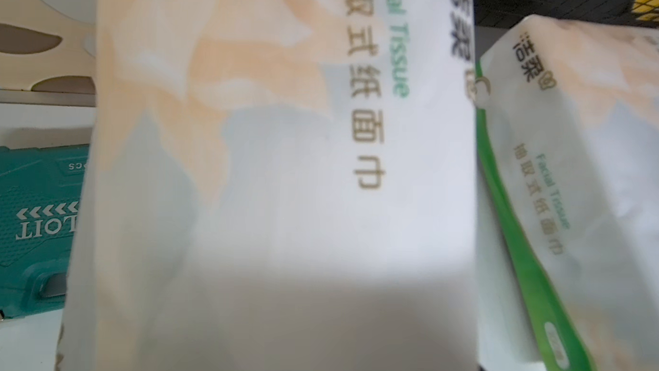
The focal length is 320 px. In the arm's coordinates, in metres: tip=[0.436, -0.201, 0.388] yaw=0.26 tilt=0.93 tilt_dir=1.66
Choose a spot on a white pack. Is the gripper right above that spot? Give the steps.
White pack: at (282, 127)
Spot straight below the gripper: (231, 331)
Gap right in the picture ≈ -0.014 m (measured in the arm's xy plane; from this camera angle, the point appears right of the landing spot)
Gap up in the picture ≈ 0.037 m
Picture right, in the arm's axes = (cos(yaw), sin(yaw)) = (cos(0.26), sin(0.26)) = (0.966, 0.257)
Picture up, in the arm's axes = (-sin(yaw), cos(yaw)) = (-0.257, 0.966)
Move = gap right · picture right + gap up · picture up = -0.014 · (0.966, 0.257) + 0.037 · (-0.257, 0.966) = (-0.023, 0.032) m
Target = tip + move = (0.436, -0.201) + (-0.023, 0.032) = (0.413, -0.169) m
Length of the move = √((-0.023)² + 0.032²) = 0.039 m
Lined up (within 0.02 m)? 0.039 ≥ 0.02, so no
